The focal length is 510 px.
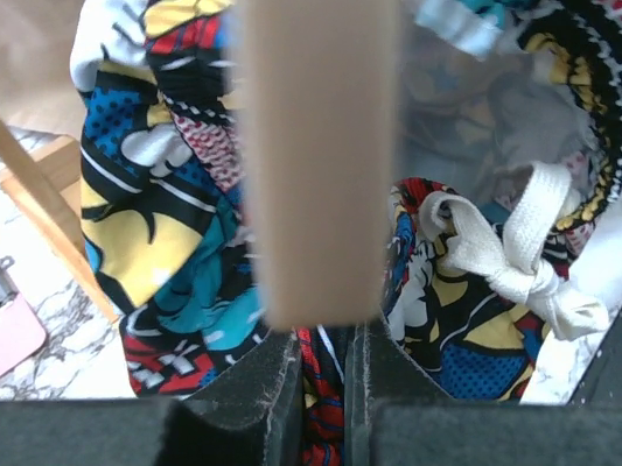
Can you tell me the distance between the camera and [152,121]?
0.490 ft

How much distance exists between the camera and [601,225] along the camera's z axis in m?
0.489

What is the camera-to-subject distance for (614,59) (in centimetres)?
12.8

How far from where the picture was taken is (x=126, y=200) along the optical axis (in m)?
0.157

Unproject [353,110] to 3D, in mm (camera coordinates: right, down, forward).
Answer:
(7, -19, 78)

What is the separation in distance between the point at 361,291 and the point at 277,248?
0.020 metres

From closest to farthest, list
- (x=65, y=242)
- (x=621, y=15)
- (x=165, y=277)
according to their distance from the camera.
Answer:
(x=621, y=15) → (x=165, y=277) → (x=65, y=242)

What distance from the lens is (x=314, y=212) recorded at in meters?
0.087

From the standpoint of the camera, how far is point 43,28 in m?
0.490

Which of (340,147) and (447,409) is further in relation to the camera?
(340,147)

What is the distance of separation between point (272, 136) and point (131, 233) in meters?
0.095

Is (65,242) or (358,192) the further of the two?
(65,242)

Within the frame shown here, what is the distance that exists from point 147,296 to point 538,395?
1.183 feet

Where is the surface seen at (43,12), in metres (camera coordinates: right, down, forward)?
(-0.235, -0.196, 0.474)

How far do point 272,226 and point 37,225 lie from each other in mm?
456

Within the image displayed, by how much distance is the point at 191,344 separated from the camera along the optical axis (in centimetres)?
17.5

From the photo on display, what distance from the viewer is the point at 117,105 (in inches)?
5.73

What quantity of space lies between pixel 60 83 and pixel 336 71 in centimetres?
57.1

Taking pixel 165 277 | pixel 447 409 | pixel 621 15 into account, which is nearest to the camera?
pixel 447 409

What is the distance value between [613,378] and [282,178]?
17.21 inches

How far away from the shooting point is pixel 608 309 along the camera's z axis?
43.9cm

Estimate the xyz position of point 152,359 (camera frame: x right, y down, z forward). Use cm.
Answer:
(-5.3, 4.3, 17.4)

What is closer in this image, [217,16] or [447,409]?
[447,409]
